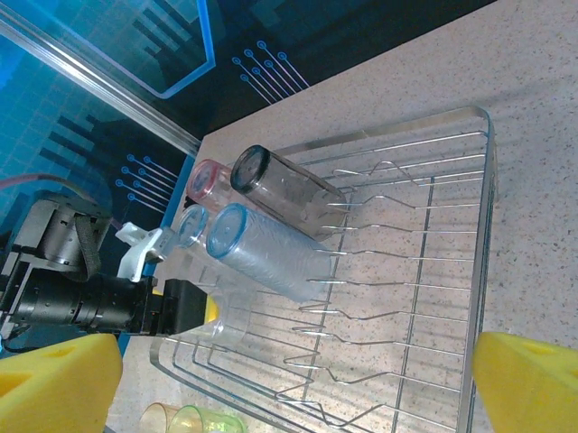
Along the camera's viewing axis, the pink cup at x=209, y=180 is 47 centimetres out.
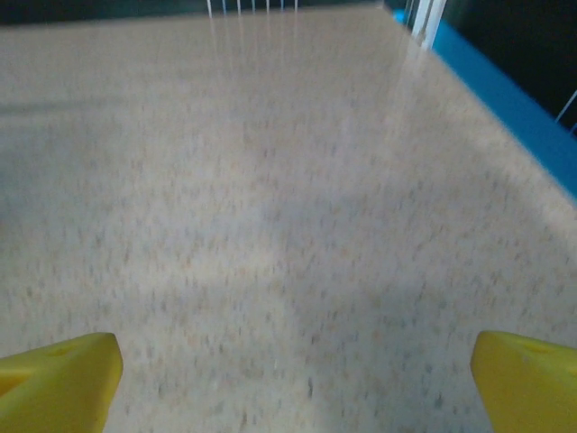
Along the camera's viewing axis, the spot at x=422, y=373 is 17 centimetres out.
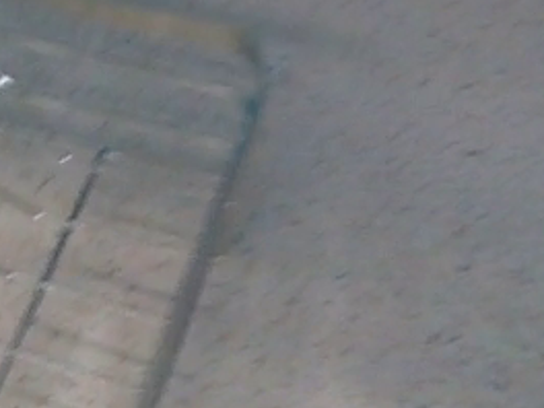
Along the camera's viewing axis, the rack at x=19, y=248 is 37 centimetres out.
